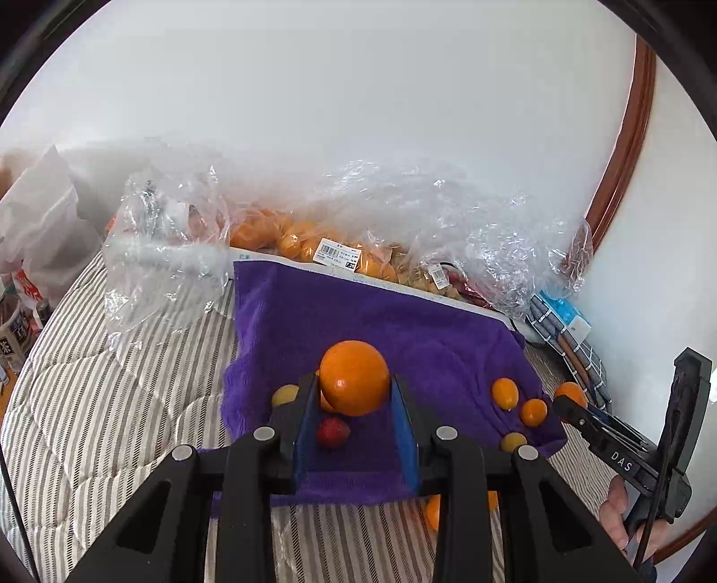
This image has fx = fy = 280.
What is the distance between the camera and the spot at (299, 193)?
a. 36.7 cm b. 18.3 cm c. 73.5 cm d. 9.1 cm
a. 36.7 cm

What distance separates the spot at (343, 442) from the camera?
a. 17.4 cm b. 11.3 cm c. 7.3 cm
a. 17.4 cm

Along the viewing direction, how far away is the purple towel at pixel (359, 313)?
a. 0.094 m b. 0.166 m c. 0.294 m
c. 0.294 m

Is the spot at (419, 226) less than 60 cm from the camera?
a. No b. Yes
b. Yes

